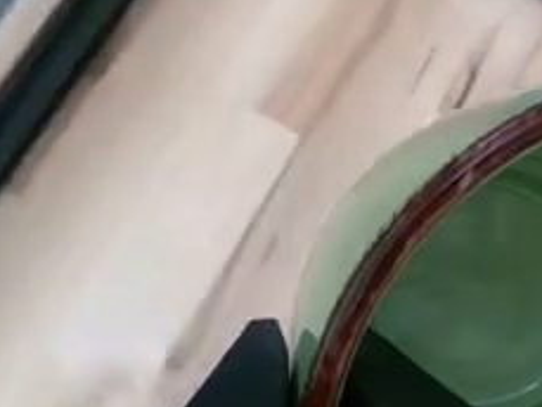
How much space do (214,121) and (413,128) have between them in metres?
0.087

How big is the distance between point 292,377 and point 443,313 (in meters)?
0.076

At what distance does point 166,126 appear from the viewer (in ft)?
1.092

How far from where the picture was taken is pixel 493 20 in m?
0.360

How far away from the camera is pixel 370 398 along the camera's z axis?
0.079 m

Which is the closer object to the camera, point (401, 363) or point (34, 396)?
point (401, 363)

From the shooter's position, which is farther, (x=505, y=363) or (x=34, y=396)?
(x=34, y=396)

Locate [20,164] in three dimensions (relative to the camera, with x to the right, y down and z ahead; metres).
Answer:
(-0.107, -0.017, 0.322)

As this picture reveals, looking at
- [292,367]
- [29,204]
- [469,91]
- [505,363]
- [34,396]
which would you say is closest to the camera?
[292,367]

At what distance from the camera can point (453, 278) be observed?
0.517 feet

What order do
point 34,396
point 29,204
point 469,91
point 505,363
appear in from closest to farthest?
1. point 505,363
2. point 34,396
3. point 29,204
4. point 469,91

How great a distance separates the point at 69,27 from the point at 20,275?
0.109 m

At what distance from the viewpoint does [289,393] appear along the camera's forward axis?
8.3 cm

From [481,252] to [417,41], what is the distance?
0.215 metres

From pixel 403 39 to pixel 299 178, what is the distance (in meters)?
0.083

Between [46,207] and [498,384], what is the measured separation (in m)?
0.218

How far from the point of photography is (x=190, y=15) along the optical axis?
349 mm

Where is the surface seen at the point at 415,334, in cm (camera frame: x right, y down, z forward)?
(2.9, 2.7, 15.7)

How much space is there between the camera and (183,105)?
1.102ft

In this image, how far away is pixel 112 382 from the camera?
0.985ft

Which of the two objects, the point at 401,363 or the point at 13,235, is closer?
the point at 401,363

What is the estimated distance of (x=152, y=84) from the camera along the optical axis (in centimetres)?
33.8

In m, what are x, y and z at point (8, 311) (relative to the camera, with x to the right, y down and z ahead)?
(-0.107, 0.044, 0.305)
